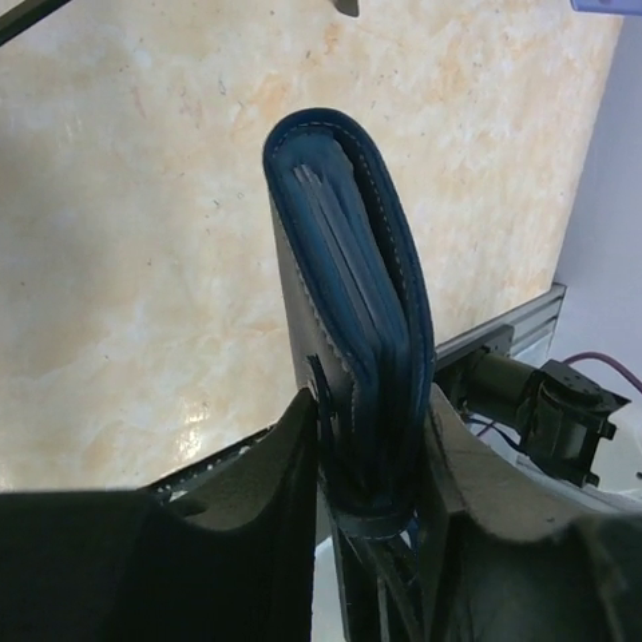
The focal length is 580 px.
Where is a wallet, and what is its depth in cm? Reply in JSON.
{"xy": [356, 304], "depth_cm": 11.3}
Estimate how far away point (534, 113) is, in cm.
51.8
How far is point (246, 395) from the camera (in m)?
0.307
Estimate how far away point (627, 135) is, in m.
0.721
